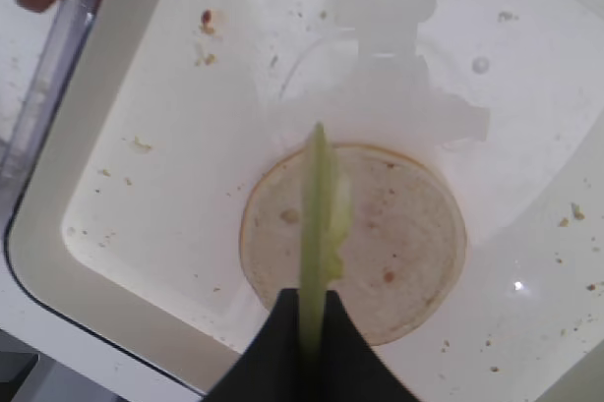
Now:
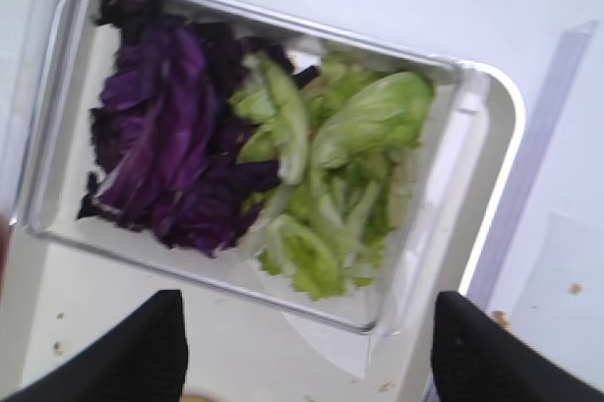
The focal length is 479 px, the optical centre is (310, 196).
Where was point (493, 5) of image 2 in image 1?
out of view
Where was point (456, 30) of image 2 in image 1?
out of view
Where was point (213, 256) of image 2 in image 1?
out of view
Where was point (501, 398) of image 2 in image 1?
on the gripper
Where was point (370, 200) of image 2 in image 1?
out of view
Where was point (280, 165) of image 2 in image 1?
out of view
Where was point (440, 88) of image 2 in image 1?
out of view
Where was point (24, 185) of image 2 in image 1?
out of view
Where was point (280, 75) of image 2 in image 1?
out of view
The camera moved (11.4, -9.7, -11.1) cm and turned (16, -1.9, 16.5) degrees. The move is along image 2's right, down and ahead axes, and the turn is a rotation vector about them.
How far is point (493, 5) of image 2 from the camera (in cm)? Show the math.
In image 1: out of view, so can't triangulate
Estimated depth ≈ 26.1 cm
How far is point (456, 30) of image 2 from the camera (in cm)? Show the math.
In image 1: out of view, so can't triangulate
Estimated depth ≈ 26.4 cm
